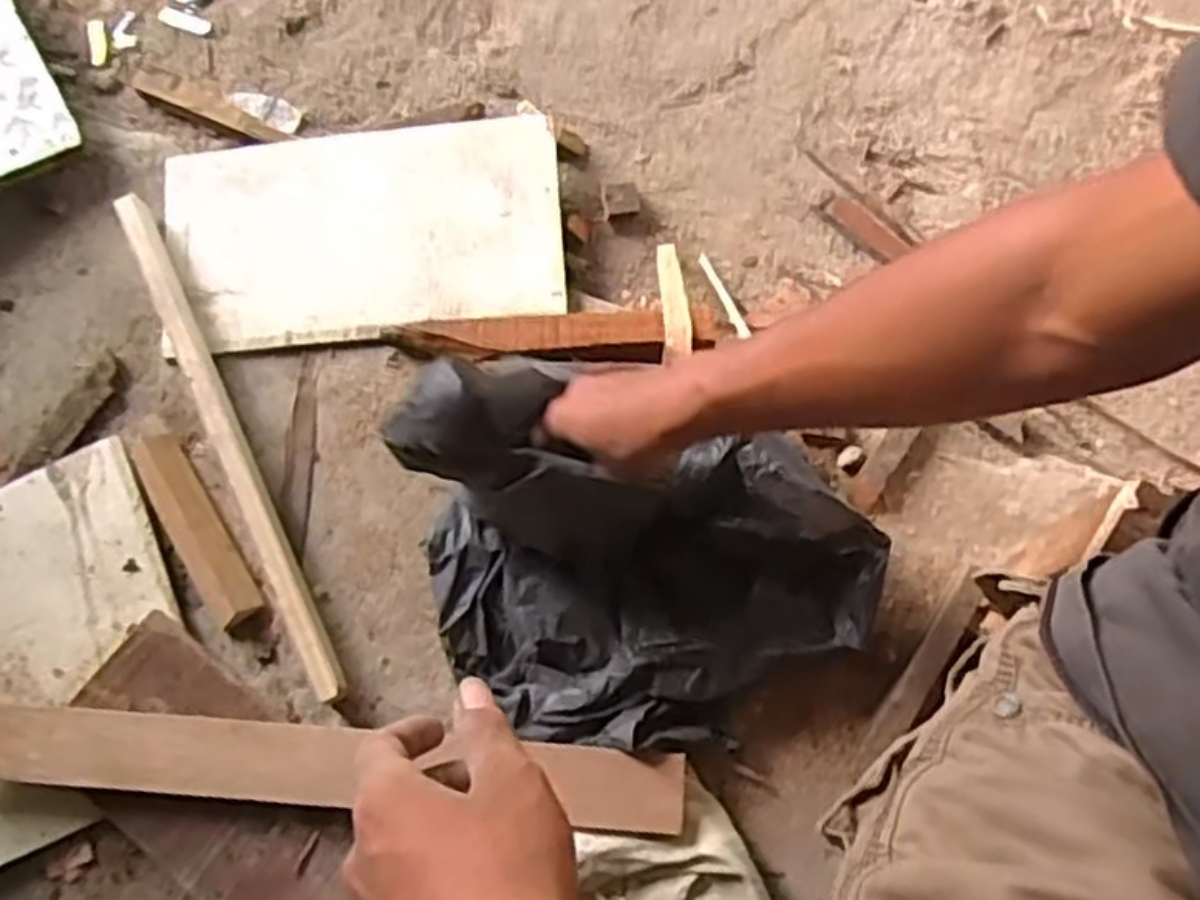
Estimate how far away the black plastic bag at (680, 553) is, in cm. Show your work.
Endpoints: (425, 553), (889, 553)
Physical span ≈ 30.3 cm
Span in the image = 889 − 425 = 464 px
Focal length ≈ 980 px
Depth = focal length × physical span / span in the image = 980 × 30.3 / 464 = 64.0 cm
